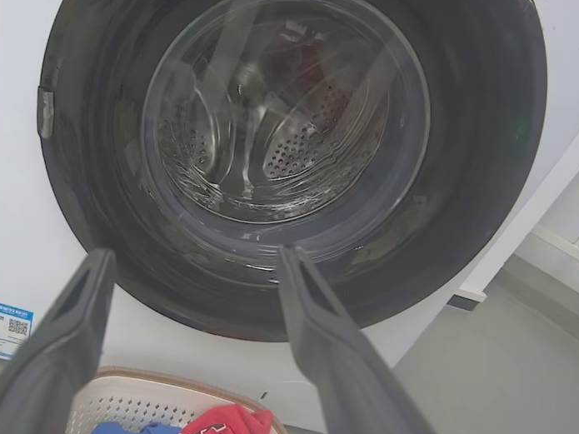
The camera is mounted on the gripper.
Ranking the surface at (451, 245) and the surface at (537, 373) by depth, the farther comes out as the surface at (537, 373).
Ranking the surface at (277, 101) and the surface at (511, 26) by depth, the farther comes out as the surface at (277, 101).
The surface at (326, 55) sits 44 centimetres from the camera.
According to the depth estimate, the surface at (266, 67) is 45 centimetres from the camera.
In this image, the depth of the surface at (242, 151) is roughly 50 centimetres.
